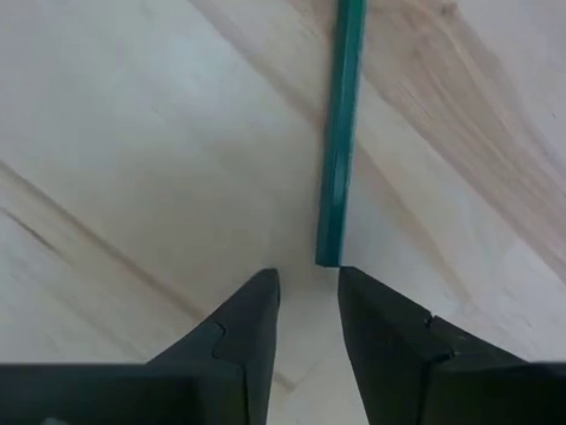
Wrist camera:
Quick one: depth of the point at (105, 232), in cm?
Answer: 9.4 centimeters.
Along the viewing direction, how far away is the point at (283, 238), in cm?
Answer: 10.2 centimeters.
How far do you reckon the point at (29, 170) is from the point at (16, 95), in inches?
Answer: 0.7 inches.
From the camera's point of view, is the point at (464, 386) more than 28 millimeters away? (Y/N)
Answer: Y.
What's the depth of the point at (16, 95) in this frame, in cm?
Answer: 8.6 centimeters.
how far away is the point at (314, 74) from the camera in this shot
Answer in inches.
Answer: 3.8 inches.
